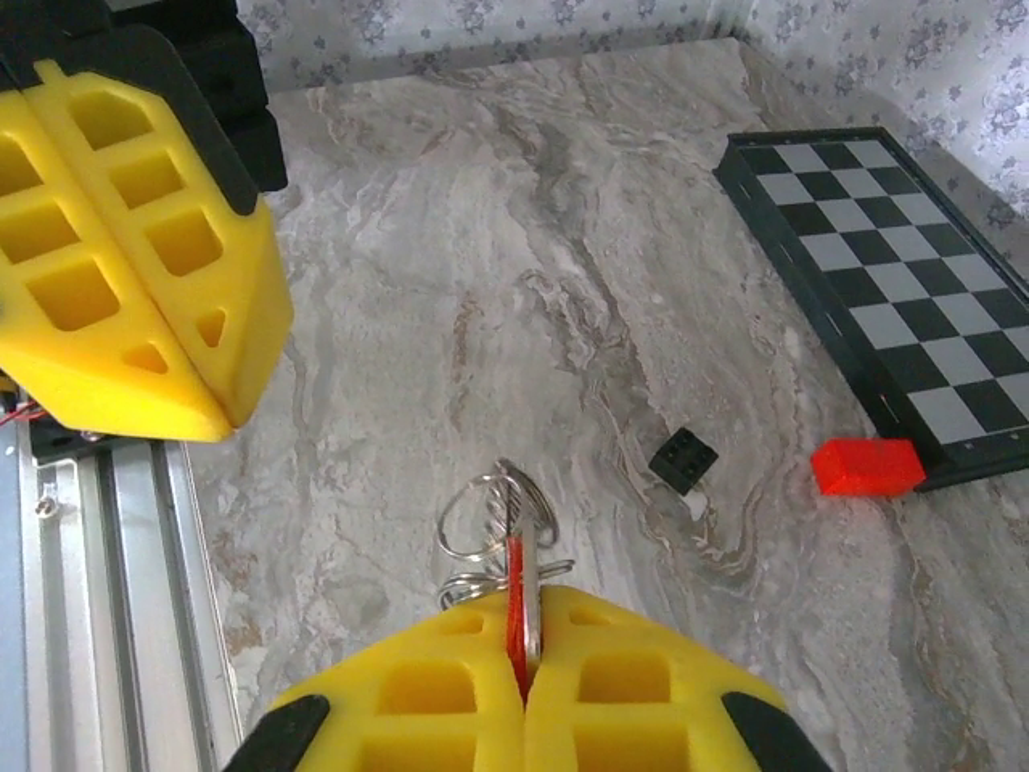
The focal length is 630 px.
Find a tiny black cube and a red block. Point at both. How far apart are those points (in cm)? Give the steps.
Tiny black cube: pixel (684, 459), depth ≈ 41.0 cm
Red block: pixel (867, 467), depth ≈ 41.1 cm
Difference across the image ≈ 12.2 cm
Depth difference = 41.1 - 41.0 = 0.1 cm
Distance = sqrt(difference across the image^2 + depth difference^2) = sqrt(12.2^2 + 0.1^2) = 12.2 cm
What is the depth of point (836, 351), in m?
0.493
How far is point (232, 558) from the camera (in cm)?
35.8
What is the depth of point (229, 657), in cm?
32.9
